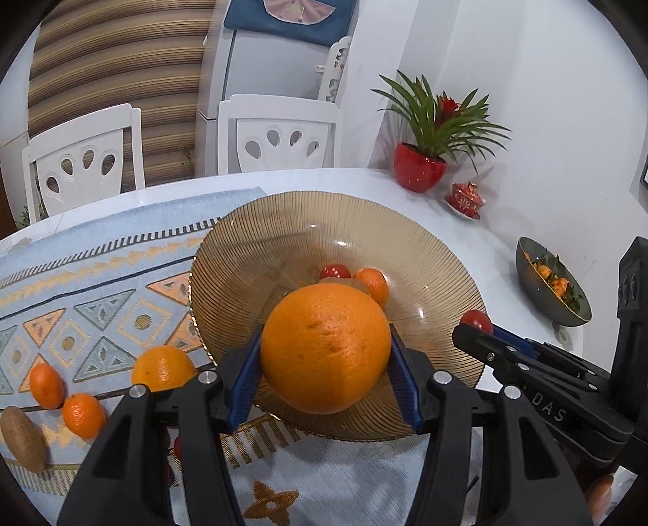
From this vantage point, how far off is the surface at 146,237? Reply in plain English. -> Somewhere near 10.8 inches.
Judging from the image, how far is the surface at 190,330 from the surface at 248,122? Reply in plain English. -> My estimate is 20.7 inches.
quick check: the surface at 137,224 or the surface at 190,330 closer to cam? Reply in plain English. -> The surface at 190,330 sits closer.
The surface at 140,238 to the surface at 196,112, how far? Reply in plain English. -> Roughly 49.5 inches in a straight line.
